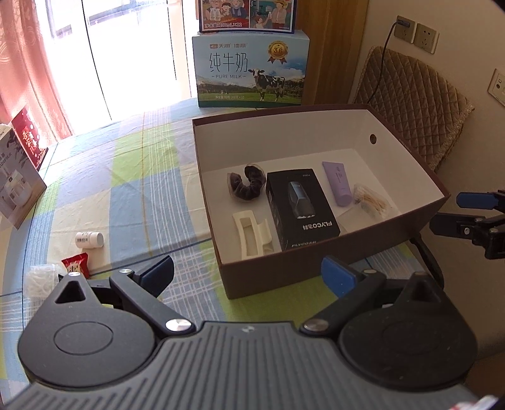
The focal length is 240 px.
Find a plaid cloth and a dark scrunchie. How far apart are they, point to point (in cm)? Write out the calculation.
Plaid cloth: pixel (125, 180), depth ≈ 41.6 cm
Dark scrunchie: pixel (255, 174), depth ≈ 36.8 cm
Difference across the image ≈ 25.1 cm
Depth difference = 41.6 - 36.8 = 4.8 cm
Straight-line distance = sqrt(difference across the image^2 + depth difference^2) = sqrt(25.1^2 + 4.8^2) = 25.6 cm
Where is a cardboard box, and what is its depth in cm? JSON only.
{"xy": [293, 137], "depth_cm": 41.6}
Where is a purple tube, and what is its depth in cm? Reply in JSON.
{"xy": [335, 171], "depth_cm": 41.2}
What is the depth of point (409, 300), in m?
0.064
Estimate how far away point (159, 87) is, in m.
1.464
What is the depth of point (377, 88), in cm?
66.1
